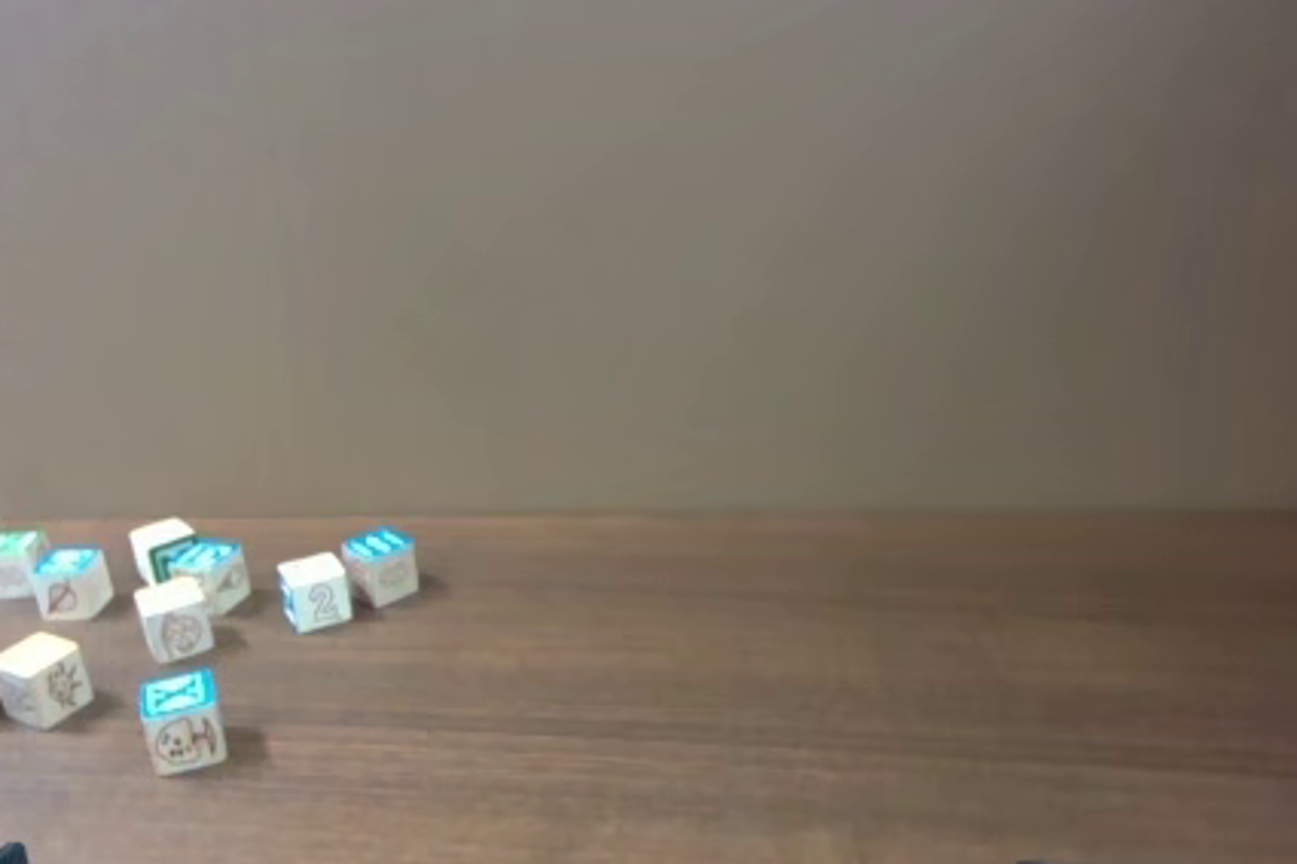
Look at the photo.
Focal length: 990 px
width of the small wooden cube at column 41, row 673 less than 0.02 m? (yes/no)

No.

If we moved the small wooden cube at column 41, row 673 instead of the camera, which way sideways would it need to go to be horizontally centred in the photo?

Right.

